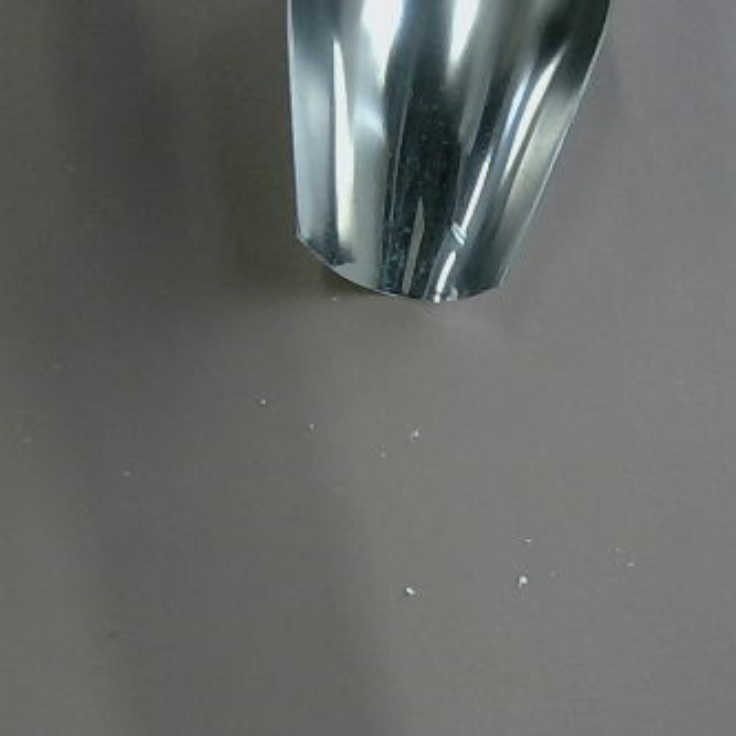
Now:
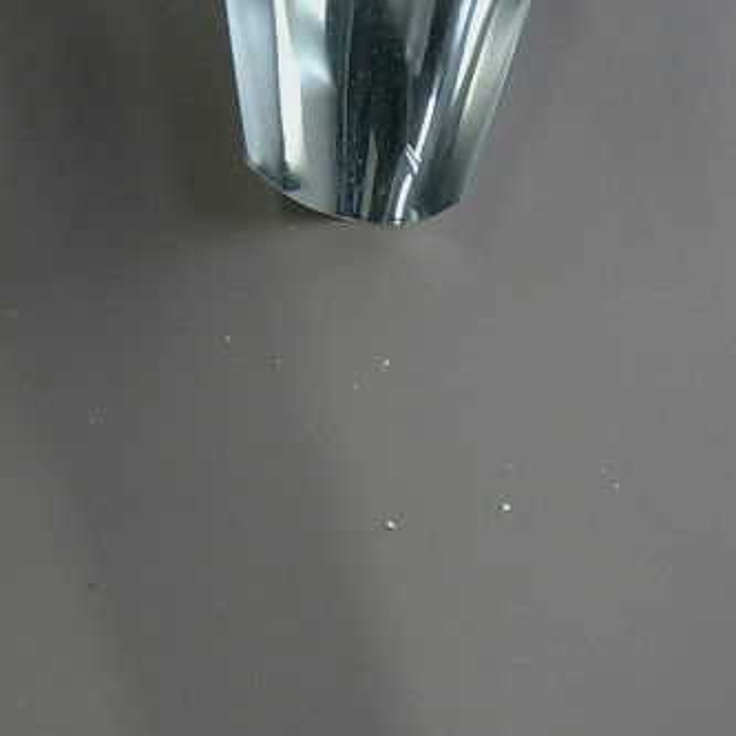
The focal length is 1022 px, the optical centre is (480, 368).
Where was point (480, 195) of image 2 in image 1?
[517, 280]
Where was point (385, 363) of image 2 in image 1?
[415, 433]
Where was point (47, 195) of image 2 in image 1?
[100, 253]
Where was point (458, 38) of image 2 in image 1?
[508, 129]
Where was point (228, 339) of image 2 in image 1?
[264, 401]
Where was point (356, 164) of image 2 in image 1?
[400, 243]
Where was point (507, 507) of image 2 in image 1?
[524, 580]
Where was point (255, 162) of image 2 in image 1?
[304, 235]
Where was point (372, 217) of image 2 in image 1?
[412, 293]
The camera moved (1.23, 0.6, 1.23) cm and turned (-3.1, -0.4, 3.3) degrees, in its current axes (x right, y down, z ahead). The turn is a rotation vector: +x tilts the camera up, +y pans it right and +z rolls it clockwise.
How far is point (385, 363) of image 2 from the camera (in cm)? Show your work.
Same point in image 1: (415, 433)
Lens distortion: small
Without the rotation = (415, 433) rotated by (3.1, 0.4, -3.3) degrees = (425, 381)
Disparity in x = 425 - 385 = 40 px
Pixels from centre = 425 - 480 = -55 px
Depth = (focal length * move right - pixels from centre * move ahead) / disparity = (1022 * 1.23 - (-55) * 1.23) / 40 = (1257.06 - (-67.65)) / 40 = 1324.71 / 40 = 33.1 cm
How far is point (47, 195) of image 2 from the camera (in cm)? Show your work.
Same point in image 1: (100, 253)
Lens distortion: small
Without the rotation = (100, 253) rotated by (3.1, 0.4, -3.3) degrees = (98, 219)
Disparity in x = 98 - 47 = 51 px
Pixels from centre = 98 - 480 = -382 px
Depth = (focal length * move right - pixels from centre * move ahead) / disparity = (1022 * 1.23 - (-382) * 1.23) / 51 = (1257.06 - (-469.86)) / 51 = 1726.92 / 51 = 33.9 cm
